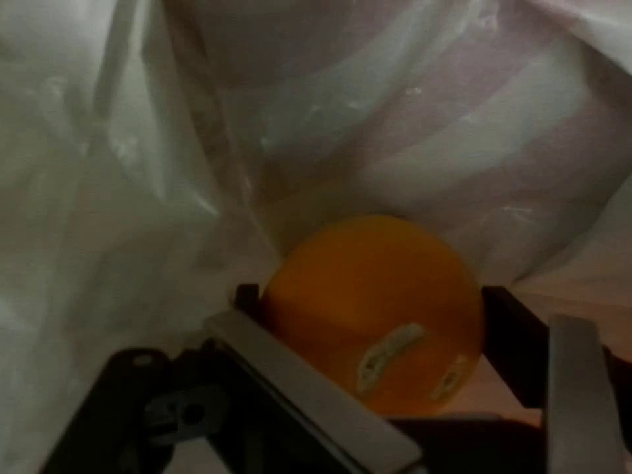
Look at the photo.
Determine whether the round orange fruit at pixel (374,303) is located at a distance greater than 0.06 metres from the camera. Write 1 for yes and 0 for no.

1

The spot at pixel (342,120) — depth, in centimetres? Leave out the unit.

16.5

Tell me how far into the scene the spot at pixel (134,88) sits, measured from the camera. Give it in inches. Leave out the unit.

6.2

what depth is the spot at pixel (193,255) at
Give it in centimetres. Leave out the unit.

19.7

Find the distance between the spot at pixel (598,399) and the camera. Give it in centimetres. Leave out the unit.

9.6

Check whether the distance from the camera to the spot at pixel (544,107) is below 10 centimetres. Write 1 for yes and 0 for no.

0

